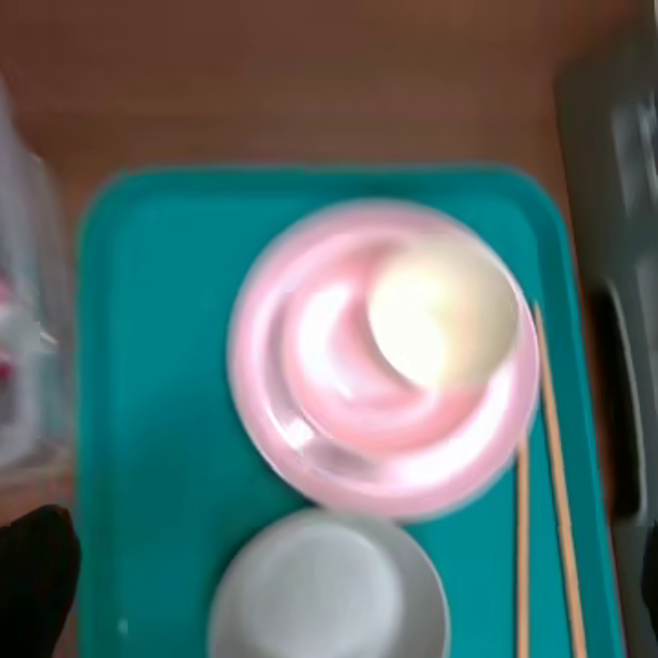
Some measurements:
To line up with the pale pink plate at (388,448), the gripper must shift right.
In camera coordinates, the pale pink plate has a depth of 32.5 cm.
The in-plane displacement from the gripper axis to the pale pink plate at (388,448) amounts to 1.4 cm right and 12.9 cm down.
